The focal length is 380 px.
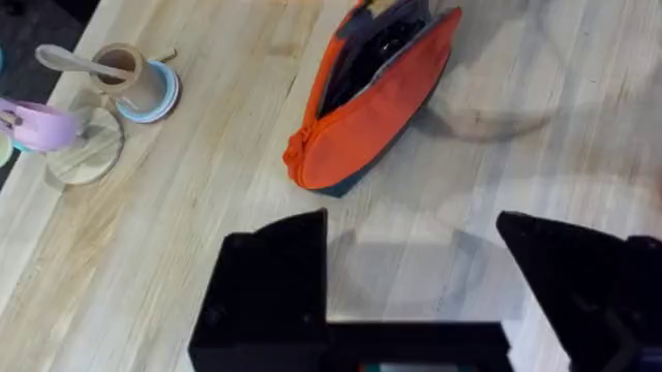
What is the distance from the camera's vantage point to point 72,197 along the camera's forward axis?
459mm

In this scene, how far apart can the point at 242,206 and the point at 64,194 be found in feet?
0.761

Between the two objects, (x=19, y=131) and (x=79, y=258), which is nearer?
(x=19, y=131)

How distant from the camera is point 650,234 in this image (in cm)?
34.5

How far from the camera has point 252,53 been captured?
0.462m

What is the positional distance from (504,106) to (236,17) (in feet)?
1.114

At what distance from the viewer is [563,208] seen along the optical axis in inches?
14.28

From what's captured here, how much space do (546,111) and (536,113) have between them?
0.033 feet

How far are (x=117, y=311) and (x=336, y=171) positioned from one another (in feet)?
0.953

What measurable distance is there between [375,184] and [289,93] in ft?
0.492

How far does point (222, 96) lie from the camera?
1.493 ft

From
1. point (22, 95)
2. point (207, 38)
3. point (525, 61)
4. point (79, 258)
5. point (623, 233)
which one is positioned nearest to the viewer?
point (623, 233)

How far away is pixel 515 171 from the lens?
0.378 meters

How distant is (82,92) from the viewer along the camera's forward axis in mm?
492

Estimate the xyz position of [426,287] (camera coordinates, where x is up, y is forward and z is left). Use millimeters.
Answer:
(-96, 367, -96)

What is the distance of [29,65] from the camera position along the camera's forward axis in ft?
5.302

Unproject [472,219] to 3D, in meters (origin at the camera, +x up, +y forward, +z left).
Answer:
(-0.030, 0.374, -0.143)

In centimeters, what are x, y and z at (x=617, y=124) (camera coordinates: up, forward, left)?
(6.5, 37.2, -28.6)

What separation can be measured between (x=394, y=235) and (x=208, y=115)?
0.261 metres

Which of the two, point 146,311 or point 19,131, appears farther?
point 146,311

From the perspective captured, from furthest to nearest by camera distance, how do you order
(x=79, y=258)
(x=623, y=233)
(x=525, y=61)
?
(x=79, y=258), (x=525, y=61), (x=623, y=233)

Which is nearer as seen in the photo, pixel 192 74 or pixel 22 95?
pixel 192 74

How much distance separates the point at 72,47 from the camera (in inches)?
63.00
